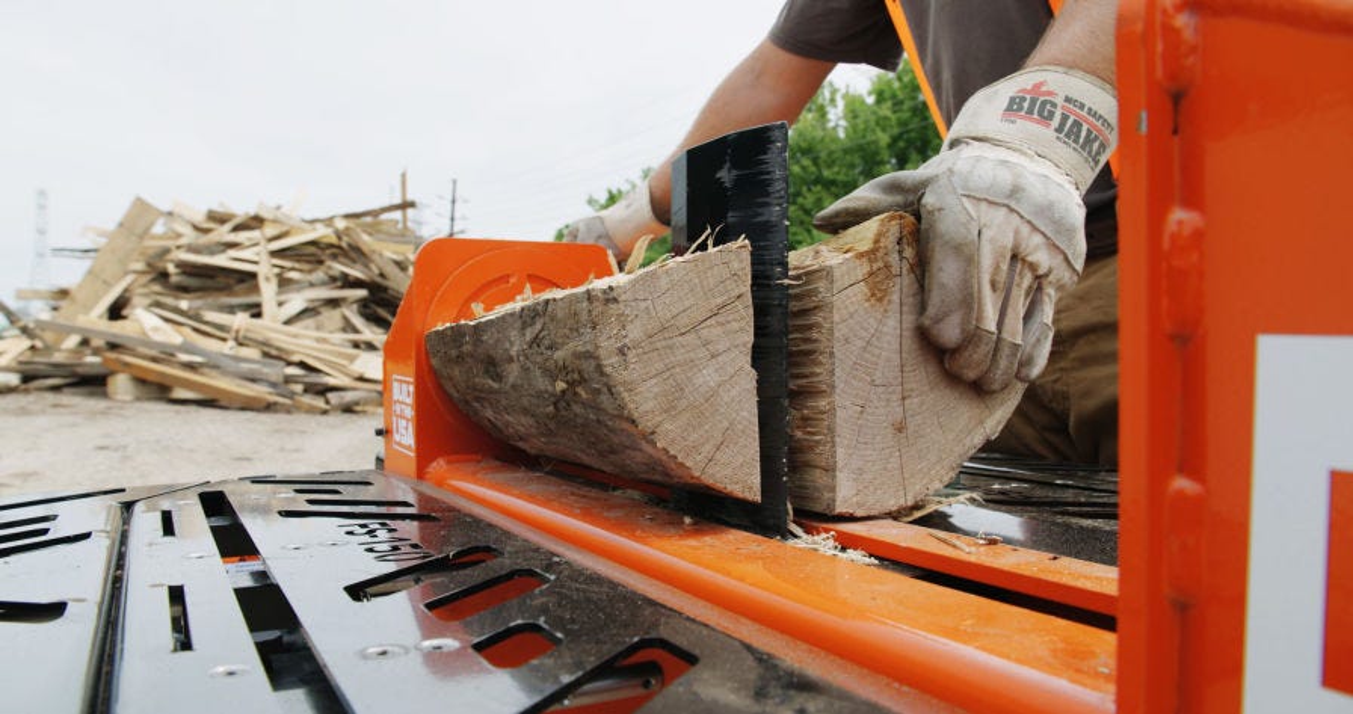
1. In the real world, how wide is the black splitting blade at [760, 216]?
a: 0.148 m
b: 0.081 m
b
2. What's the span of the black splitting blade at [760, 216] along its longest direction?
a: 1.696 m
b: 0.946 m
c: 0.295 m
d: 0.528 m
c
